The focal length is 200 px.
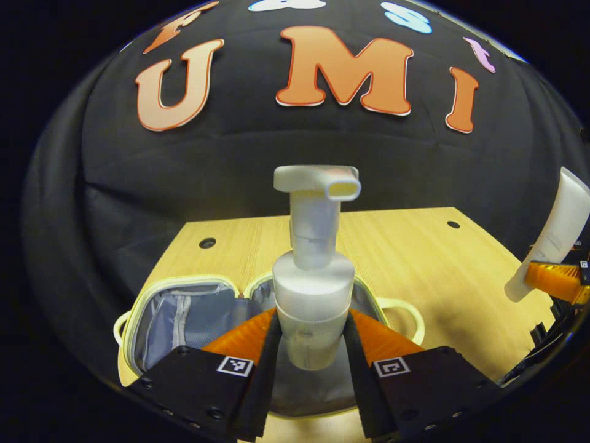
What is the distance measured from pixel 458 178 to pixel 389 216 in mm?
377

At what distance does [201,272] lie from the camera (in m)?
0.49

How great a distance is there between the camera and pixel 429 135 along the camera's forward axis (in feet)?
1.60

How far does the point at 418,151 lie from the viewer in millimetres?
531

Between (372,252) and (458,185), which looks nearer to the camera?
(372,252)

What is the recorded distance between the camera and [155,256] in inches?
29.17

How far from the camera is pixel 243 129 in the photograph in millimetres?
478

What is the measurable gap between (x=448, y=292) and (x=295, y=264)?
472mm

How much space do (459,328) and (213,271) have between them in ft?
2.06

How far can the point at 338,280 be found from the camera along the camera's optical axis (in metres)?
0.09

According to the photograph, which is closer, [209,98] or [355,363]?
[355,363]

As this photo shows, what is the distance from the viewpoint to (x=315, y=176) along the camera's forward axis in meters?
0.07

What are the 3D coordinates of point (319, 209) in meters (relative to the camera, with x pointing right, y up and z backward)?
(0.010, 0.005, -0.077)

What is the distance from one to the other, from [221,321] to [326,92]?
0.64 m

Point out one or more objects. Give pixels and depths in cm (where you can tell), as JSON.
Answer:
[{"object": "suitcase handle", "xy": [405, 307], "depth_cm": 28.4}, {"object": "open pale-yellow suitcase", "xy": [182, 314], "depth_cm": 31.5}, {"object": "white pump bottle", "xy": [312, 277], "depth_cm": 9.0}, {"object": "tube", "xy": [557, 231]}]

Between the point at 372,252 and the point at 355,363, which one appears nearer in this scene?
the point at 355,363

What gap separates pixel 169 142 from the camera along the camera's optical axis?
1.541 ft

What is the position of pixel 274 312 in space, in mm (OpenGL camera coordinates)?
(-16, -74, -128)
